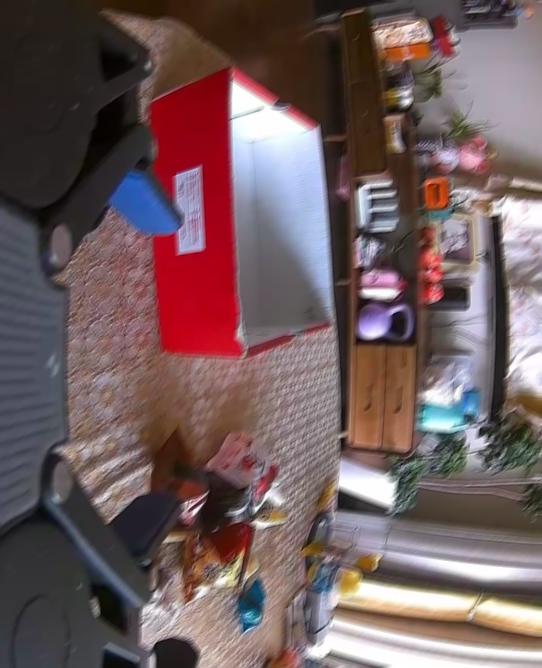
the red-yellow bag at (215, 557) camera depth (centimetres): 40
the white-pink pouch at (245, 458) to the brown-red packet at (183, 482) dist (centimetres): 13
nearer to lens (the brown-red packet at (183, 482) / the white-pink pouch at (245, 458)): brown-red packet
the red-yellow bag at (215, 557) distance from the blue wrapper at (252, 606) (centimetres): 19
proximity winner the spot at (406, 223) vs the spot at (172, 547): spot at (172, 547)
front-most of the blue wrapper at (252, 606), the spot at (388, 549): blue wrapper at (252, 606)
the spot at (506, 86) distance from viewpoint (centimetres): 171
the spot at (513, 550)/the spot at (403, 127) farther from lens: spot at (403, 127)
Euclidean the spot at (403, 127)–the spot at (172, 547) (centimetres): 206
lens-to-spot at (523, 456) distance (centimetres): 153
